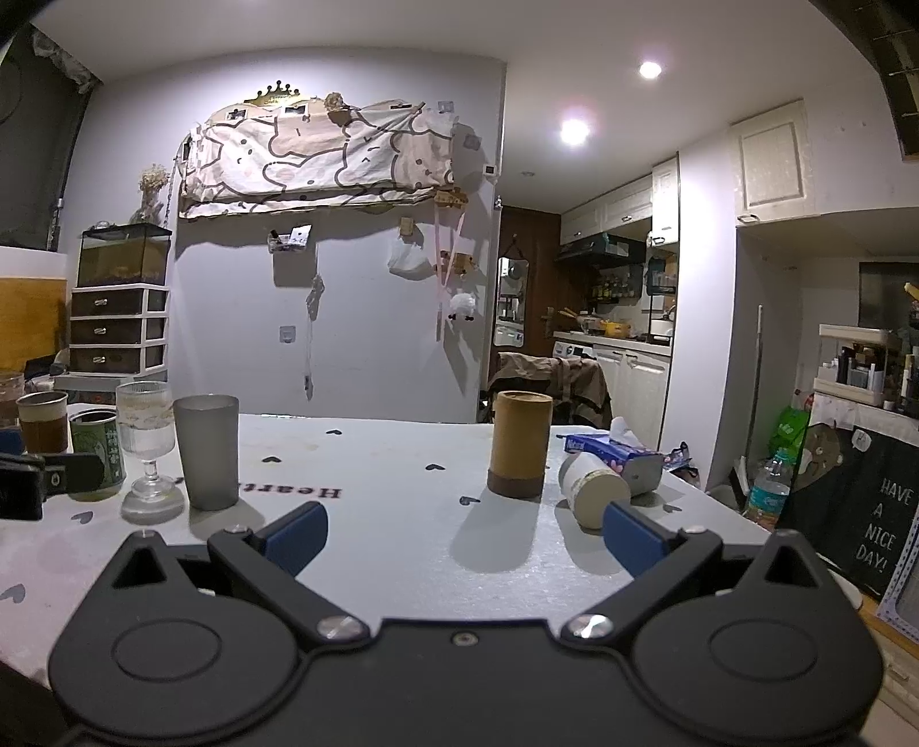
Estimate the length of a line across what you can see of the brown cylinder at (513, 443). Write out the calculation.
True size ≈ 6.6 cm
Edges: (493, 442), (547, 447)
Size in pixels = √((547 − 493)² + (447 − 442)²) = 54 px
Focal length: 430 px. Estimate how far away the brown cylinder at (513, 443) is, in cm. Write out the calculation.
Depth = focal length × true size ÷ size in pixels = 430 × 6.6 ÷ 54 = 52.6 cm
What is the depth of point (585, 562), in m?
0.359
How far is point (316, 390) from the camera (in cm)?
134.8
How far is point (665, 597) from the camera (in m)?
0.063
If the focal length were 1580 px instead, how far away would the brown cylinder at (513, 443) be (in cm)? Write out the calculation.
Depth = focal length × true size ÷ size in pixels = 1580 × 6.6 ÷ 54 = 193.1 cm
